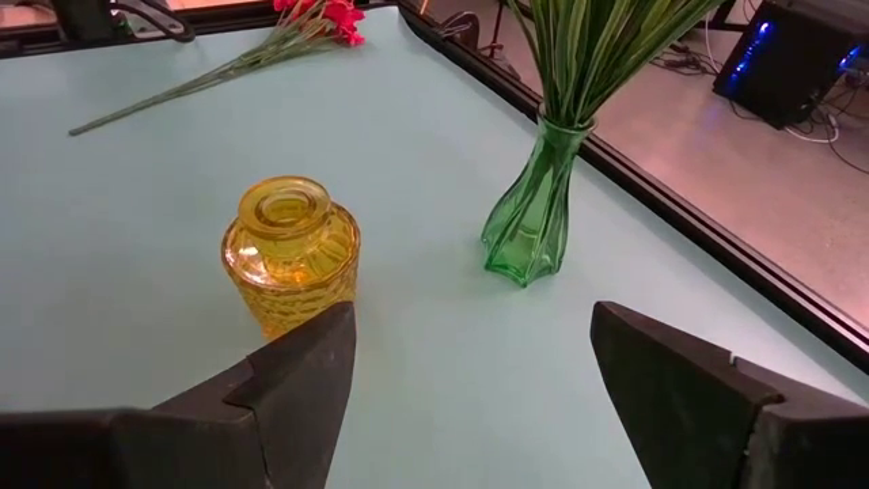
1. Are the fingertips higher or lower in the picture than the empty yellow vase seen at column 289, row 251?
Lower
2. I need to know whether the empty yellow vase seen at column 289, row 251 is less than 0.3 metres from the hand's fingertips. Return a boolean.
True
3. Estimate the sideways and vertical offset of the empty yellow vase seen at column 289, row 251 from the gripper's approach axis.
0.086 metres left; 0.024 metres down
